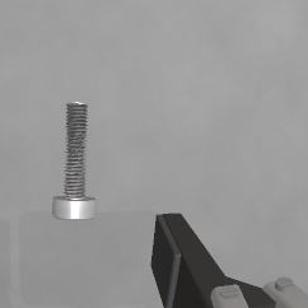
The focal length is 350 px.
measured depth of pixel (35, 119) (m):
0.154
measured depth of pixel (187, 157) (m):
0.175
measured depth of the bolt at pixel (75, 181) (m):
0.146
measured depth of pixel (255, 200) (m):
0.185
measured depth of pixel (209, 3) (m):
0.179
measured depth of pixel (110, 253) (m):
0.164
